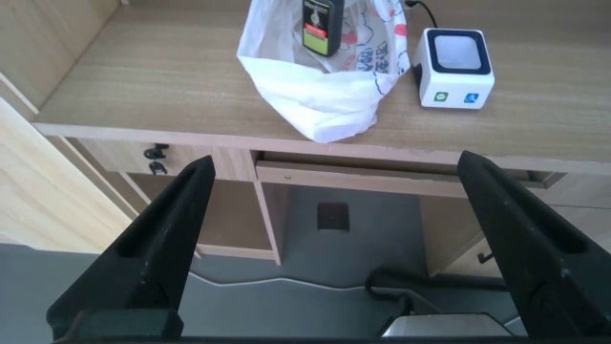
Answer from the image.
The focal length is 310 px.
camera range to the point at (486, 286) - 41.1 in
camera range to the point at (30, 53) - 18.2 in
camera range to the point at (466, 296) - 40.5 in
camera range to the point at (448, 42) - 18.9 in
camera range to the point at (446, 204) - 37.3 in
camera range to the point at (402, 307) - 39.9 in
